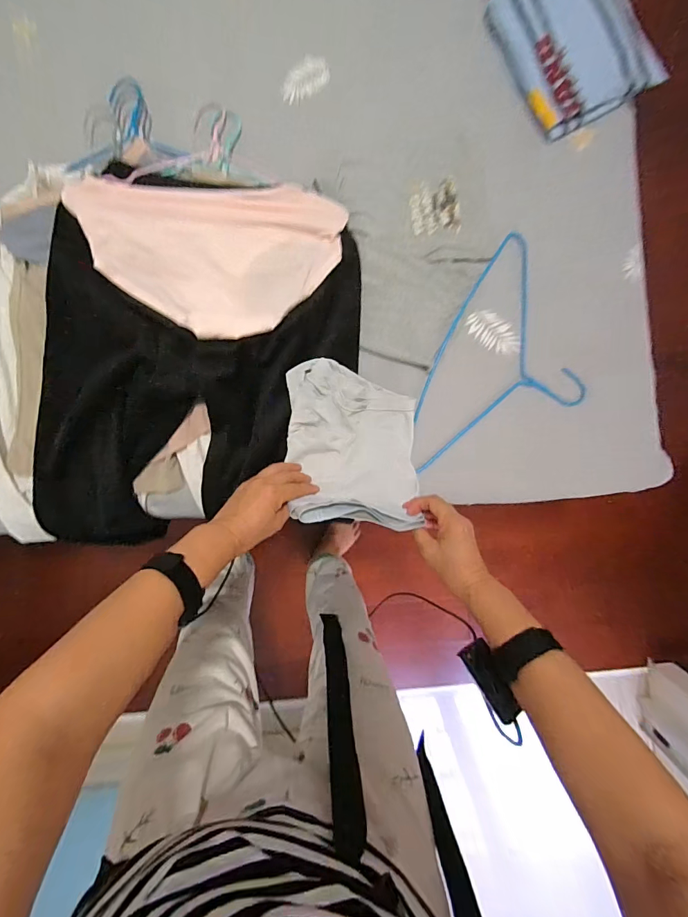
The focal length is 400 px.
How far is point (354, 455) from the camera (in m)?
0.474
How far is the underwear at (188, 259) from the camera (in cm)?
59.7
